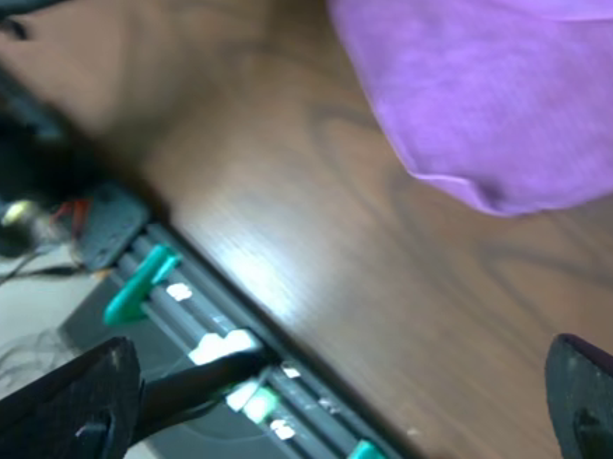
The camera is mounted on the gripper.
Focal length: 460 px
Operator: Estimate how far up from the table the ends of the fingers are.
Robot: The tips are 290 millimetres up.
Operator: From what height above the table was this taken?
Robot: It's 388 millimetres up.
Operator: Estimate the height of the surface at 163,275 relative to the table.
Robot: Its height is 18 millimetres.
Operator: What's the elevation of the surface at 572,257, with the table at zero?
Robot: Its height is 0 millimetres.
